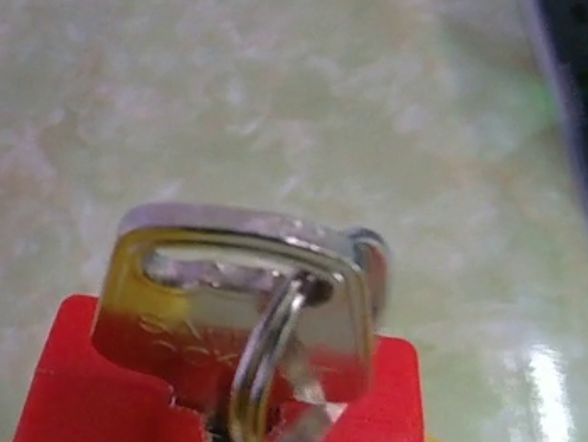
Question: Looking at this photo, is pixel [391, 142] farther from the camera than pixel [329, 363]? (yes/no)
Answer: Yes

Question: Looking at this photo, is pixel [192, 113] farther from the camera than the key located at [206, 304]? (yes/no)
Answer: Yes

Question: Looking at this photo, is pixel [469, 132] farther from the camera than pixel [282, 237]? (yes/no)
Answer: Yes

Question: Looking at this photo, is the red padlock located at [223, 441] farther from the camera than pixel [32, 68]? (yes/no)
Answer: No

Question: Is pixel [529, 176] less than 62 cm away from where the picture was taken? (yes/no)
Answer: Yes

Question: If I drew a straight line from the red padlock located at [223, 441] to the key located at [206, 304], how long would it be? In cm, please.
Answer: 1.3

